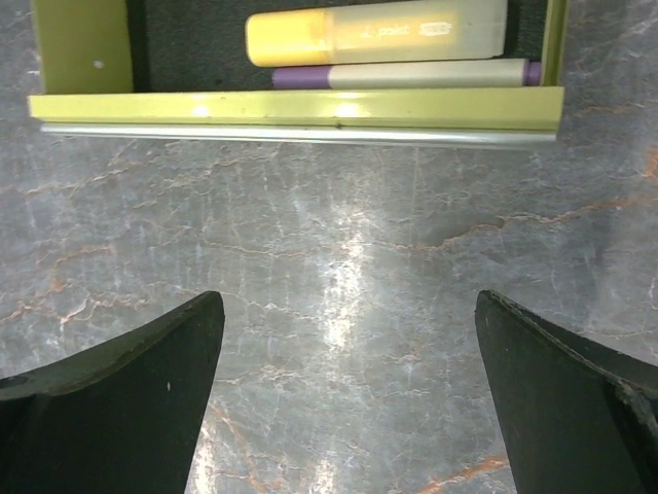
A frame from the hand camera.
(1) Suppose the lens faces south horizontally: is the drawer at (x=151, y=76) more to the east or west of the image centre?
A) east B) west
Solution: A)
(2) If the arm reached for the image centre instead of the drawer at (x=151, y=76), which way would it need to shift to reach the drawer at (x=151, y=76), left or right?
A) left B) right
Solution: A)
